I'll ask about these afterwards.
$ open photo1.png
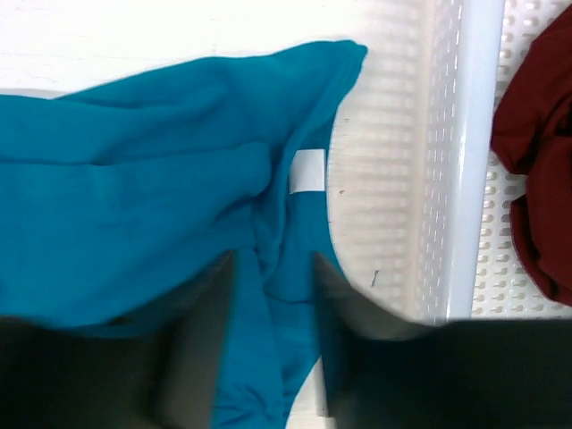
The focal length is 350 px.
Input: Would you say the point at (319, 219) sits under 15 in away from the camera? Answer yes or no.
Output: Yes
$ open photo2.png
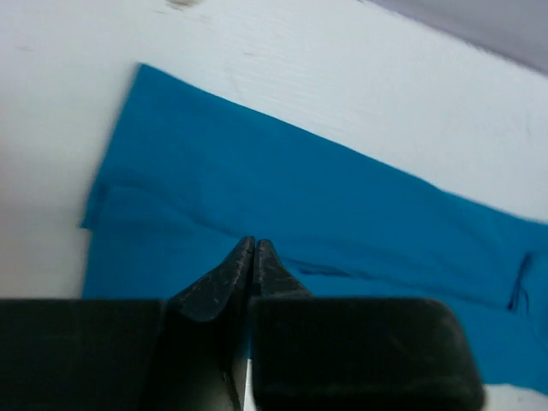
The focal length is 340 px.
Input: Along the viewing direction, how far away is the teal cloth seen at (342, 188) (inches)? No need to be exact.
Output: Roughly 12 in
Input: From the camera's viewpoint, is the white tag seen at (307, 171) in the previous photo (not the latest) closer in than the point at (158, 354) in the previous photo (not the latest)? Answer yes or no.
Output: No
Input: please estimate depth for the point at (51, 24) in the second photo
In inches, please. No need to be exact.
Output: Roughly 9 in
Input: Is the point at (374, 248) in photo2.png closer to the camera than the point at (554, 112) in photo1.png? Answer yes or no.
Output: No
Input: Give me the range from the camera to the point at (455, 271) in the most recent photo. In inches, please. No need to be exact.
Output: Roughly 13 in
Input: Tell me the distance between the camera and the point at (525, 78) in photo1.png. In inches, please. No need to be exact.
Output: Roughly 8 in
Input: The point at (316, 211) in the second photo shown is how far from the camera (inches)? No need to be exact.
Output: Roughly 12 in
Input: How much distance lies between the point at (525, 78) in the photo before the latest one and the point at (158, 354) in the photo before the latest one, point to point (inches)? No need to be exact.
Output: Roughly 10 in
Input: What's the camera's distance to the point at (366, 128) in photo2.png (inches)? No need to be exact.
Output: Roughly 12 in
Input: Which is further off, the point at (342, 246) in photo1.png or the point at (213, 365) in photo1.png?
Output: The point at (342, 246) in photo1.png
